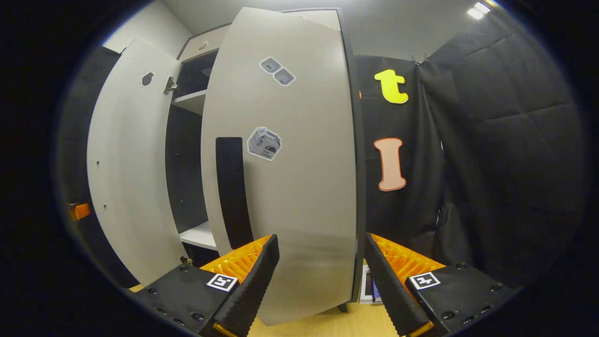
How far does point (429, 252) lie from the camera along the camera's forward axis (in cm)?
81.8

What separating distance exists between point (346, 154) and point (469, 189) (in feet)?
2.474

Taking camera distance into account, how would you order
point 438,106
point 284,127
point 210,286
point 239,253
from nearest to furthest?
point 210,286 < point 239,253 < point 284,127 < point 438,106

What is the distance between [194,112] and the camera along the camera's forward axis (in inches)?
19.58

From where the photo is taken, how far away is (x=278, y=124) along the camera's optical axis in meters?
0.301

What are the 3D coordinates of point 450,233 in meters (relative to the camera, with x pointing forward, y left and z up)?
(0.695, -0.853, -0.418)

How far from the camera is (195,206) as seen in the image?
517 mm

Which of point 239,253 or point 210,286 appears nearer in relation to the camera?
point 210,286

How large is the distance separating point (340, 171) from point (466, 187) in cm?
76.7

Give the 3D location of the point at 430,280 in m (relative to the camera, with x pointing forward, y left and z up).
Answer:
(0.054, -0.063, -0.063)

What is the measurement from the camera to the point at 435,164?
2.599ft

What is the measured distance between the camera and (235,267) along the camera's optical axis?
0.092m

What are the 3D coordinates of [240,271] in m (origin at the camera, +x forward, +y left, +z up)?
(0.088, 0.037, -0.069)

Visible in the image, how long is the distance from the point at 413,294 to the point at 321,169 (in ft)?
0.889

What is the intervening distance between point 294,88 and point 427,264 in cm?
33.6

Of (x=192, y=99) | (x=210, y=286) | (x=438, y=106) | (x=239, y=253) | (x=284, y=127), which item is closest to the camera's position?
(x=210, y=286)

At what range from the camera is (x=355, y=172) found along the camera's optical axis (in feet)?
1.041

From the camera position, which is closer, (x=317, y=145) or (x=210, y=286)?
(x=210, y=286)

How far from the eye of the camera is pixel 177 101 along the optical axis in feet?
1.256

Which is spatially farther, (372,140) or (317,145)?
(372,140)

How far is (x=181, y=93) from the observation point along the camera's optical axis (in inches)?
15.83

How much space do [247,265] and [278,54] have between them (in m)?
0.385

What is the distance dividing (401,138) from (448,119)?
29.2 cm
